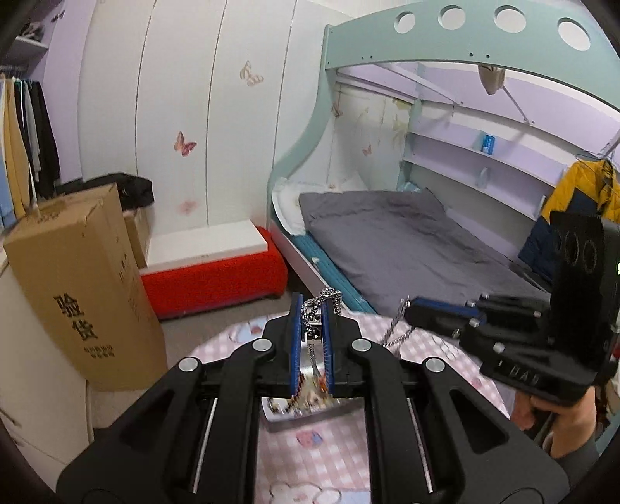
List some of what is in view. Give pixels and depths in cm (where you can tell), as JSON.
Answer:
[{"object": "pink checked tablecloth", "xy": [310, 461]}, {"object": "silver chain necklace", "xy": [323, 296]}, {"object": "tin", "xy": [305, 411], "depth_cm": 21.1}]

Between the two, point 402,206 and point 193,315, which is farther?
point 402,206

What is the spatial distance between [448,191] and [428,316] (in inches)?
69.03

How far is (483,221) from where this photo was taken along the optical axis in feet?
4.366

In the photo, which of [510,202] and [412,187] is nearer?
[510,202]

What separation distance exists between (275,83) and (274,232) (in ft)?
2.843

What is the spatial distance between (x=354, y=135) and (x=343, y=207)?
577mm

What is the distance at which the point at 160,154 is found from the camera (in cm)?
99.8

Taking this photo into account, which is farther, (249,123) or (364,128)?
(364,128)

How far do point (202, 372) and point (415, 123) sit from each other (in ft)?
6.753

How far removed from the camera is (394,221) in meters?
1.287

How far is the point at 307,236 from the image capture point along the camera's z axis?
1.229 meters

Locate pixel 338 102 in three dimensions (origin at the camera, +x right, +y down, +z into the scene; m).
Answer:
(0.165, -0.856, 1.332)

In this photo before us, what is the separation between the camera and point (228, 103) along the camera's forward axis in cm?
105.1

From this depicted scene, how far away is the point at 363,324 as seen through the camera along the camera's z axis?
16.38 inches

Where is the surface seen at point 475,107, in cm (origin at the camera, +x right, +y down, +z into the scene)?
(113.1, -90.8, 118.7)

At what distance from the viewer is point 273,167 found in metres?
1.359

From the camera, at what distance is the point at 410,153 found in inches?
69.40
